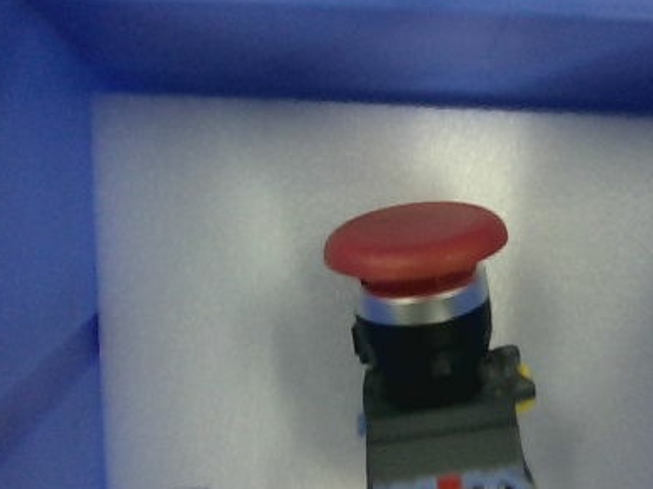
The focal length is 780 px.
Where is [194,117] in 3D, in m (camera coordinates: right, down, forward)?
(-0.031, -0.030, 0.188)

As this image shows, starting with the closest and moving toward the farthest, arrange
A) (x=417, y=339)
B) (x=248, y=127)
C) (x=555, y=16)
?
(x=555, y=16), (x=417, y=339), (x=248, y=127)

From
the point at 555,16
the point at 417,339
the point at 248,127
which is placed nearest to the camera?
the point at 555,16

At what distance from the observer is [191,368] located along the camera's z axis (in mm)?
201

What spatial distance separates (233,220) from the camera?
7.56 inches

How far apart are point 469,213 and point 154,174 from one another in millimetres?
75

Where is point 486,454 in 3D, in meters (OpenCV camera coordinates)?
(0.035, 0.046, 0.170)

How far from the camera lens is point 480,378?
0.569 ft

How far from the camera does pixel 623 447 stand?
0.656ft

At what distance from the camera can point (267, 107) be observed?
18.6 cm

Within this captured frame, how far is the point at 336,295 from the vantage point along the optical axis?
0.641ft

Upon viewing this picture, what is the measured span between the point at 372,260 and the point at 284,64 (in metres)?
0.046

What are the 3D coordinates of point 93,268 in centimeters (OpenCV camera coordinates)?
(-5.5, 0.6, 19.0)

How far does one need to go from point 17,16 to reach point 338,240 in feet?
0.250

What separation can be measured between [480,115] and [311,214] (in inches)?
1.85

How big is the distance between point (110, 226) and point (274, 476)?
0.076 m

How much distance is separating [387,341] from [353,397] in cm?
3.8

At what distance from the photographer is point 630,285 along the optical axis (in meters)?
0.191

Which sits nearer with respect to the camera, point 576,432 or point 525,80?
point 525,80

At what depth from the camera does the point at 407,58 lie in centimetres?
16.3

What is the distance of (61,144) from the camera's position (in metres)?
0.169

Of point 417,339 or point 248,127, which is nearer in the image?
point 417,339

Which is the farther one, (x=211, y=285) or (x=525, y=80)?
(x=211, y=285)
